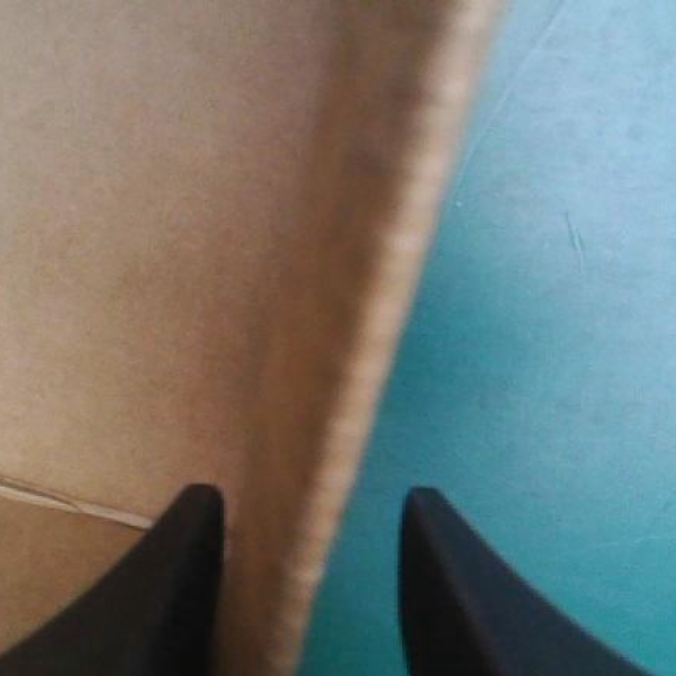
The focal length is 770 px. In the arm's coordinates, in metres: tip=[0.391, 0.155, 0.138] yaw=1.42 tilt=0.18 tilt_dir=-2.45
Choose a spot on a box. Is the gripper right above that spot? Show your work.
Box: at (88, 235)
Going straight down, the gripper lands at: (339, 431)
Offset right in the picture ≈ -0.055 m
Offset up in the picture ≈ 0.041 m
Picture right, in the arm's axes = (cos(yaw), sin(yaw)) = (cos(1.42), sin(1.42)) = (0.150, 0.989)
Picture up, in the arm's axes = (-sin(yaw), cos(yaw)) = (-0.989, 0.150)
Move = offset right · picture right + offset up · picture up = -0.055 · (0.150, 0.989) + 0.041 · (-0.989, 0.150) = (-0.049, -0.048) m
New position = tip + move = (0.391, 0.155) + (-0.049, -0.048) = (0.342, 0.107) m
Distance to move = √((-0.049)² + (-0.048)²) = 0.069 m
Lined up (within 0.02 m)? 0.069 ≥ 0.02, so no
